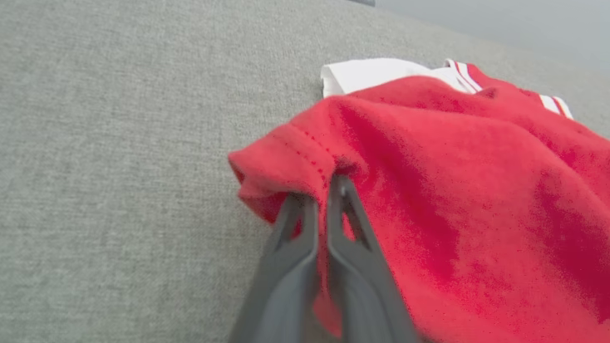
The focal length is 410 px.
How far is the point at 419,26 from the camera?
1.066ft

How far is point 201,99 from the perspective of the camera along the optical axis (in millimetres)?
190

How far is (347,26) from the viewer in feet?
0.932

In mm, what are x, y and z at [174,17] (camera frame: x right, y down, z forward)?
(-72, -85, 227)

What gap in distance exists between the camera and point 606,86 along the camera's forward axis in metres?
0.373

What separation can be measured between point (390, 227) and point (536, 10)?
696 mm

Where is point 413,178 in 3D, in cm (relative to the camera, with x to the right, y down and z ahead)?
(3.3, 0.2, 12.3)

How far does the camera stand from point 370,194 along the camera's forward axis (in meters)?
0.126

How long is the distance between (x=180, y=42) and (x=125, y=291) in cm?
13.2

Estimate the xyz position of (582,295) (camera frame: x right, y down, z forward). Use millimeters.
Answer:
(93, 42, 130)

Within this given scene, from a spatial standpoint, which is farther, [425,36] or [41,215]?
[425,36]

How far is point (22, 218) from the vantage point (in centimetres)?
13.6

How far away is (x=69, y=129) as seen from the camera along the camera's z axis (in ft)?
0.527

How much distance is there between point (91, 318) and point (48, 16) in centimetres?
15.1

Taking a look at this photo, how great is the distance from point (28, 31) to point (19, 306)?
0.422 feet

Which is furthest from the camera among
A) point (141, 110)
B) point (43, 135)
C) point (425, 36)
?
point (425, 36)

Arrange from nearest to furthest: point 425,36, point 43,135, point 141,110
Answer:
point 43,135 → point 141,110 → point 425,36

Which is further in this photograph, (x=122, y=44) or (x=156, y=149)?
(x=122, y=44)

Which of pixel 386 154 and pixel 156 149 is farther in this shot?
pixel 156 149

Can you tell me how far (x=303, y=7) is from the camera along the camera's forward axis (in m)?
0.283

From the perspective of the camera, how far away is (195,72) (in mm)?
201

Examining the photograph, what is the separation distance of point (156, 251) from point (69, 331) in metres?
0.033

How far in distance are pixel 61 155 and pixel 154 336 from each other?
7.5cm
